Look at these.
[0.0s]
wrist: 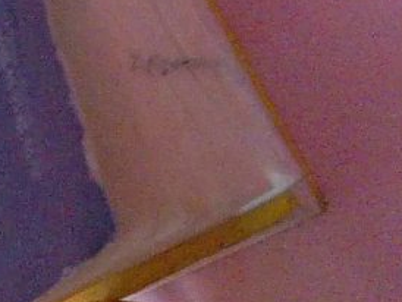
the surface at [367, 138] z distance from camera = 0.105 metres
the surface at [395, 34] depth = 0.101 metres
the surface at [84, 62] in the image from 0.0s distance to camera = 0.095 metres
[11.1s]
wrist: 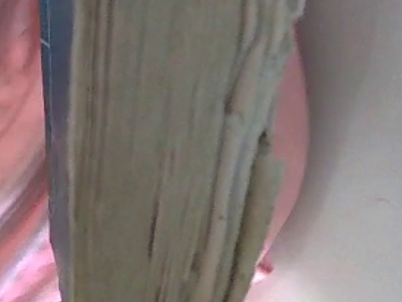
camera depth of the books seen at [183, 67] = 0.055 metres
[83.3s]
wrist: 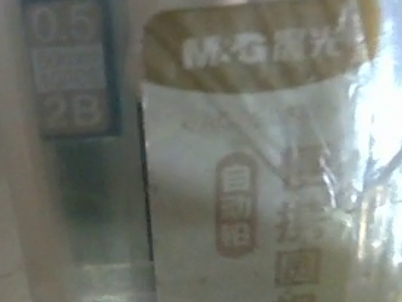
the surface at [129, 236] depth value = 0.066 metres
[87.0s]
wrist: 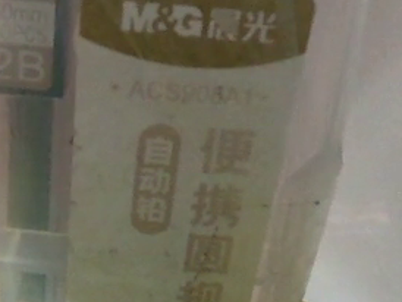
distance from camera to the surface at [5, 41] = 0.059 metres
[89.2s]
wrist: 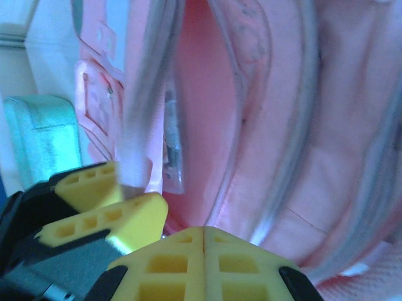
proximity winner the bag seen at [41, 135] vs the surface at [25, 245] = the surface at [25, 245]
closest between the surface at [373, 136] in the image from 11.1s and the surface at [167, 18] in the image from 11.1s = the surface at [167, 18] in the image from 11.1s
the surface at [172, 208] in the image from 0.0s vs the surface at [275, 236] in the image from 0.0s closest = the surface at [172, 208] in the image from 0.0s
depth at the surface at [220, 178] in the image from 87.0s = 0.066 metres
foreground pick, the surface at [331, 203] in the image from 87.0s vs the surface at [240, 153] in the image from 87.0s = the surface at [240, 153] in the image from 87.0s
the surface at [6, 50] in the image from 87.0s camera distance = 0.060 metres
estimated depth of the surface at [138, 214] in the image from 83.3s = 0.065 metres
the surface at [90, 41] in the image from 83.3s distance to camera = 0.059 metres
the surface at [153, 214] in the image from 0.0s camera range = 0.094 metres
